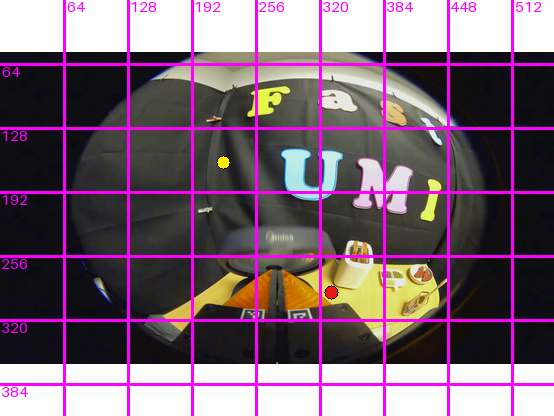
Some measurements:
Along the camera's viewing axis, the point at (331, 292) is 46.2cm out.
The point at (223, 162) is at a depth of 86.3cm.
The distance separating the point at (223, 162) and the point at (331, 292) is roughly 105.8cm.
